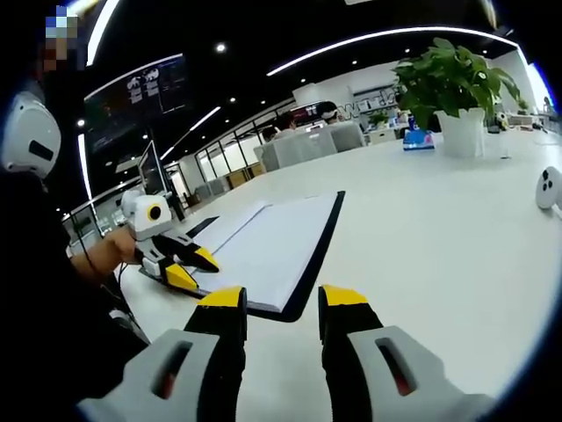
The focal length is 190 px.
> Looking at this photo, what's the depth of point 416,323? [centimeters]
Roughly 8.3 centimeters from the viewpoint.
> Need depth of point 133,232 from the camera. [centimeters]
22.4 centimeters, roughly.
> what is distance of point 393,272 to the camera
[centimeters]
Depth: 13.9 centimeters.
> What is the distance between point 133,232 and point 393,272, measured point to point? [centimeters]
Somewhere around 35.1 centimeters.
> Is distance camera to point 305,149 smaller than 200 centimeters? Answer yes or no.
Yes.
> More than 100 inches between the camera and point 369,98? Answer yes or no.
Yes.
